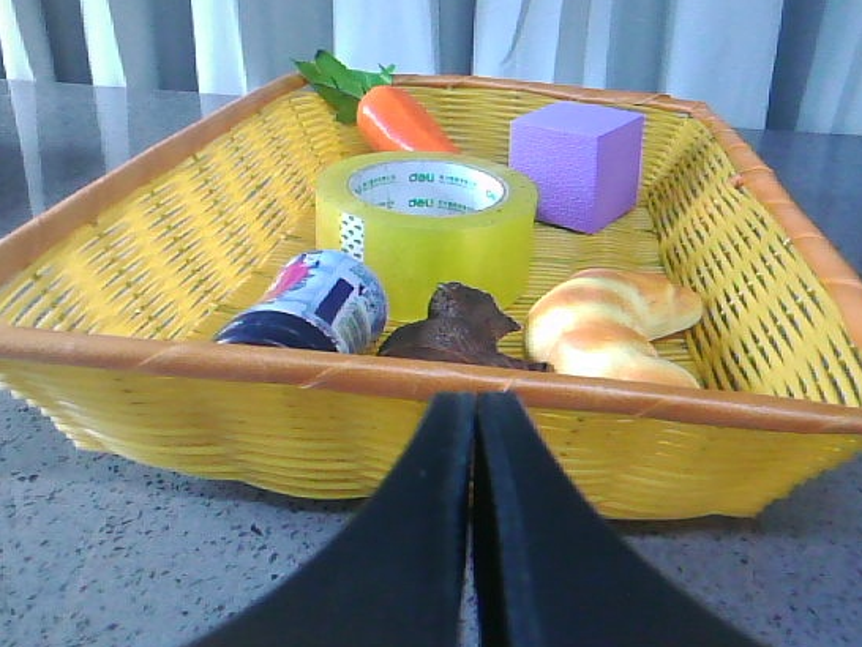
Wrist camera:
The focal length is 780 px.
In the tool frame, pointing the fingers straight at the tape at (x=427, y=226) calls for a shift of 0.025 m to the left and 0.034 m down.
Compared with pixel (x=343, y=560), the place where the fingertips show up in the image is higher.
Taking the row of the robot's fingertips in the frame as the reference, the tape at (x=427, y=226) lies above it.
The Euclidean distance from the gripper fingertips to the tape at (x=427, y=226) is 0.228 m.
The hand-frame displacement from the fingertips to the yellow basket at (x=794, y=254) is 0.122 m to the right, 0.035 m down and 0.192 m forward.
